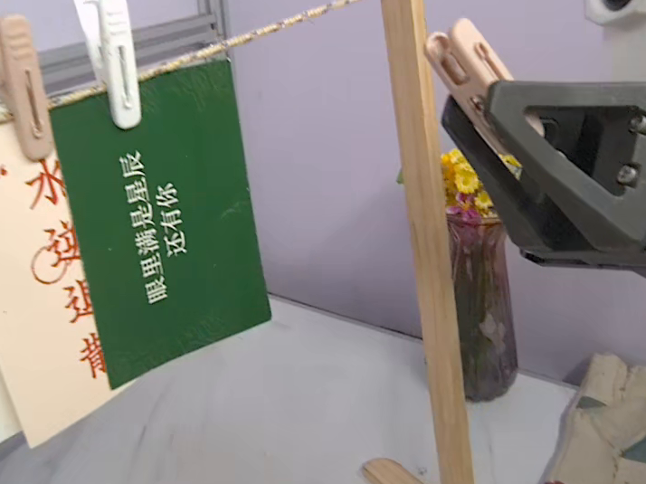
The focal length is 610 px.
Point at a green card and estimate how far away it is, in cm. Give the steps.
Location: (158, 193)
Edges: (140, 94), (197, 347)
Size in the image = sqrt((197 - 140)^2 + (347 - 94)^2) = 259 px
Real size: about 13.1 cm
Distance = focal length * real size / size in the image = 610 * 13.1 / 259 = 30.9 cm
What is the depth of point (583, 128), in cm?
26.9
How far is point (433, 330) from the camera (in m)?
0.464
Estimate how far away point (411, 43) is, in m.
0.395
